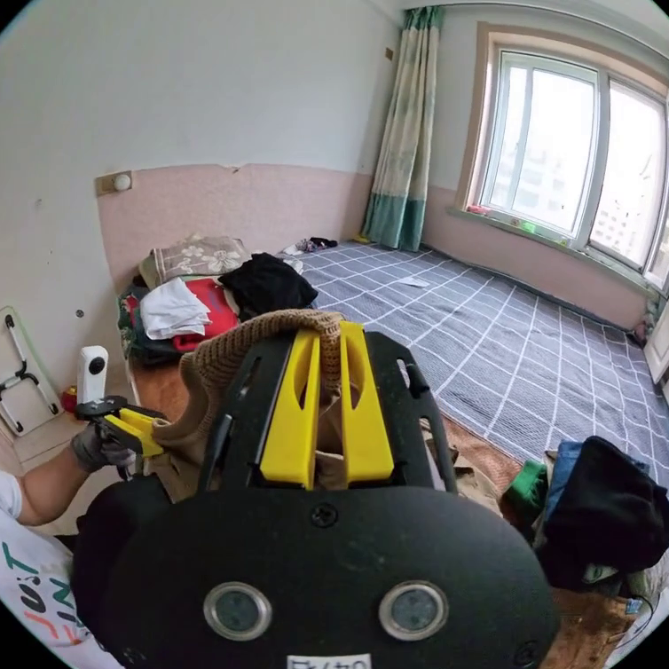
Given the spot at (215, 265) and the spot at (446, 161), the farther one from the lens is the spot at (446, 161).
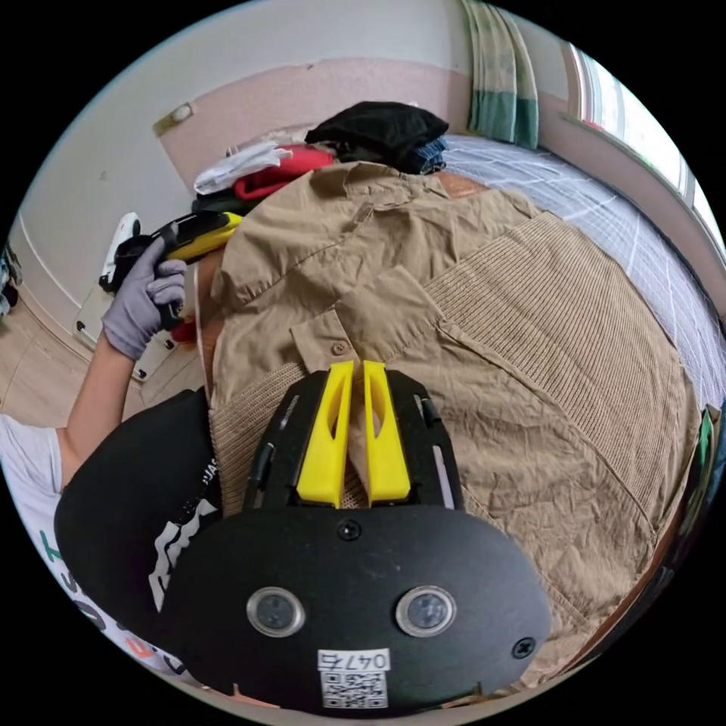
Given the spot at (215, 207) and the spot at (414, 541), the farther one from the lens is the spot at (215, 207).
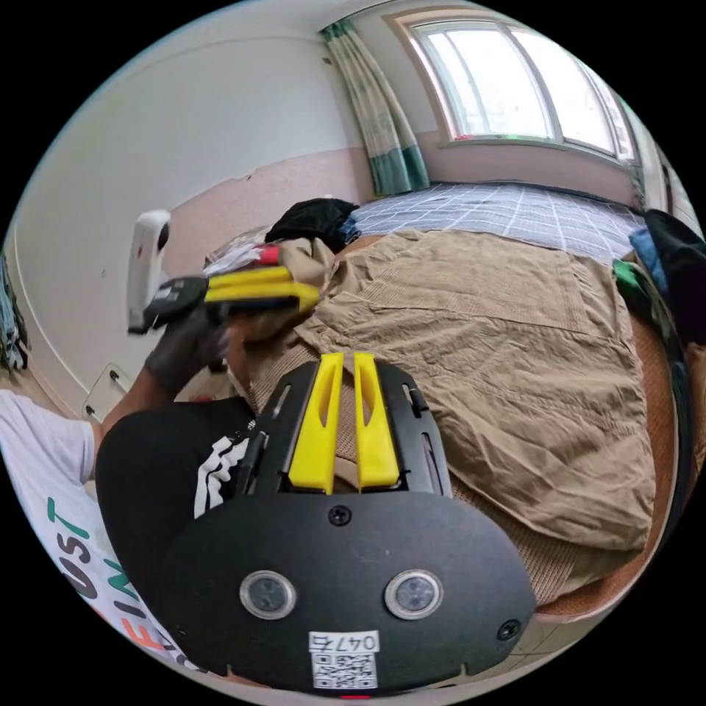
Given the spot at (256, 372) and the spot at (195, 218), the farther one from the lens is the spot at (195, 218).
